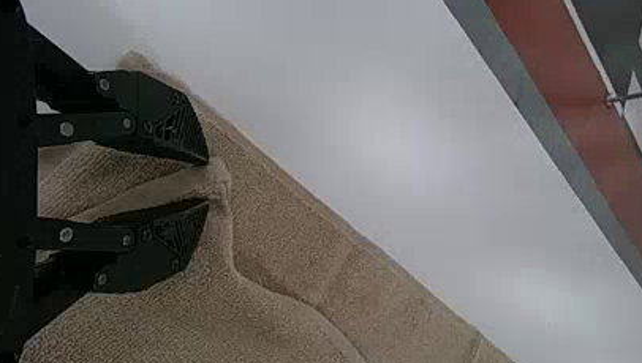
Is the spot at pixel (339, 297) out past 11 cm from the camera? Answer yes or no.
yes

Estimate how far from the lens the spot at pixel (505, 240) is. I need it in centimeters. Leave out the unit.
39.4

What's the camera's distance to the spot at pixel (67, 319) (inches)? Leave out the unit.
6.5

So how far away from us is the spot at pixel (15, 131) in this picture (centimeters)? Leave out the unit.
9.5

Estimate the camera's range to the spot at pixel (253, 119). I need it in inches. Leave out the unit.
9.2

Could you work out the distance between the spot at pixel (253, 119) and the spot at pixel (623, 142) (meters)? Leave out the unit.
3.954

